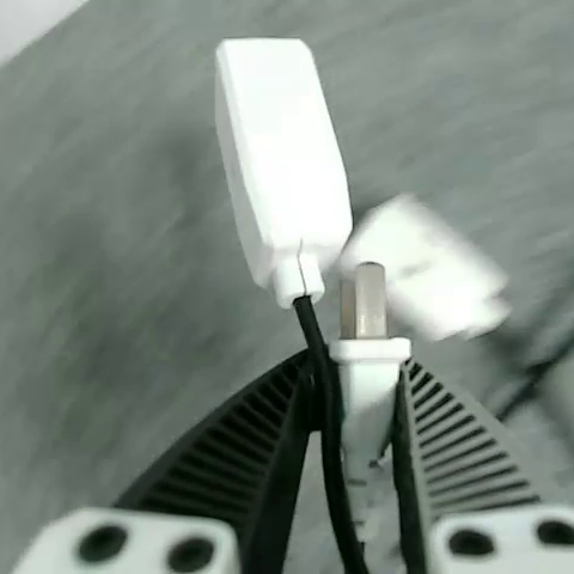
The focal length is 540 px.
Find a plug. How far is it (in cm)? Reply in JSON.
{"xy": [281, 158], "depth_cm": 12.0}
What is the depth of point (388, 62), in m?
0.216
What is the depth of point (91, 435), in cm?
24.3
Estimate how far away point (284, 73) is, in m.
0.128
